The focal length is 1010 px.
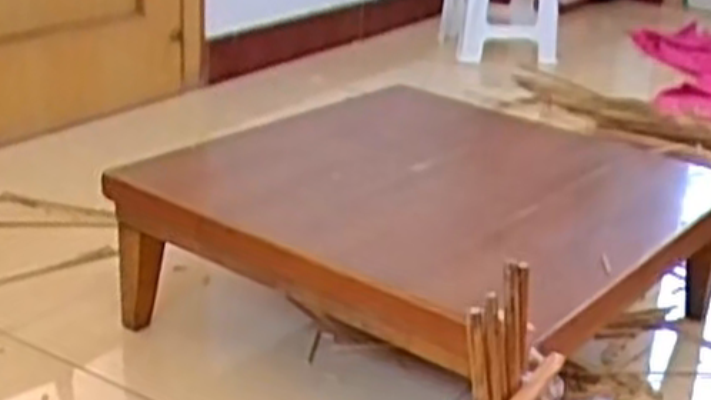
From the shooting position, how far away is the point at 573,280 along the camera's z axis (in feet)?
4.076

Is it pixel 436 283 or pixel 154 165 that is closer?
pixel 436 283

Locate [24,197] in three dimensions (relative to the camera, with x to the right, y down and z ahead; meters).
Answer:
(-0.552, -0.004, 1.750)

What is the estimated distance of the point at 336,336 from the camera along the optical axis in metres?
1.407

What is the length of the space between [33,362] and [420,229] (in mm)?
536

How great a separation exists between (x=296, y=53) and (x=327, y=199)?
133.0 cm

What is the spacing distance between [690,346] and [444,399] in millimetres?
411

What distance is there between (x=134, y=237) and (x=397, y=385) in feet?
1.298

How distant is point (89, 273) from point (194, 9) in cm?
59.1

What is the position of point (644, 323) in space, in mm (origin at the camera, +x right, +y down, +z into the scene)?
(445, 191, 1535)

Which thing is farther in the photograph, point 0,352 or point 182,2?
point 182,2

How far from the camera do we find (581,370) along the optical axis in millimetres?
1374

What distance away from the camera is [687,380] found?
55.15 inches

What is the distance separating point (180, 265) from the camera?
1622mm

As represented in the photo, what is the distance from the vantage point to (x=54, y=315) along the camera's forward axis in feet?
4.768

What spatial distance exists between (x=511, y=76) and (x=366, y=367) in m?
1.637

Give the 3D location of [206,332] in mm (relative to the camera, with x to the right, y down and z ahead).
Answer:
(-223, 199, 1557)

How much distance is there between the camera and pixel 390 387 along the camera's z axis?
136.2 cm

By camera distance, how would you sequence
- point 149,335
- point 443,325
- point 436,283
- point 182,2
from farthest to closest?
point 182,2, point 149,335, point 436,283, point 443,325

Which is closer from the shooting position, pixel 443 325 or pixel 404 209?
pixel 443 325

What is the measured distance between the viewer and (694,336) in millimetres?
1526

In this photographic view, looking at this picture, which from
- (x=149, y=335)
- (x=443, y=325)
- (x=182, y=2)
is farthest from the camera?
(x=182, y=2)

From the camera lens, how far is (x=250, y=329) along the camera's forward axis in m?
1.575
